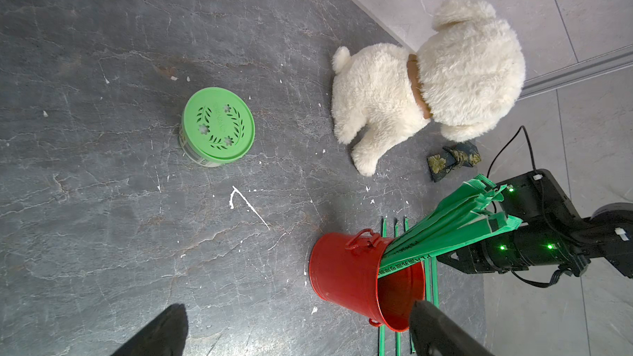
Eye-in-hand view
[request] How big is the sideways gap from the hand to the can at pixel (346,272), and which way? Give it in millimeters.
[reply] 54 mm right
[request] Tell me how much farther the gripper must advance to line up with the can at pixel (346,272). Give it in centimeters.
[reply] 13.5 cm
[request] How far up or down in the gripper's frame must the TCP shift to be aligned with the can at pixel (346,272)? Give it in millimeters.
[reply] 116 mm down
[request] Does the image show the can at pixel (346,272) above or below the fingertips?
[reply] above
